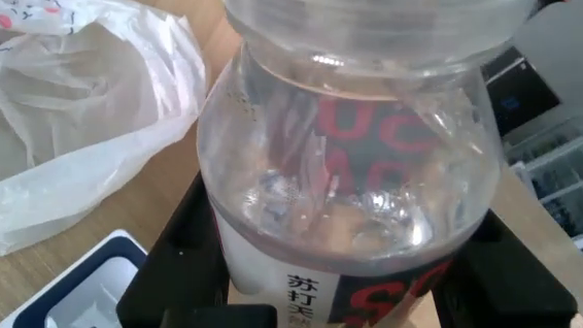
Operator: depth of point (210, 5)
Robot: approximately 34.4cm
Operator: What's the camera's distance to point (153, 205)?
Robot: approximately 31.4cm
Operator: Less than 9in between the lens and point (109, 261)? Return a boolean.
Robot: false
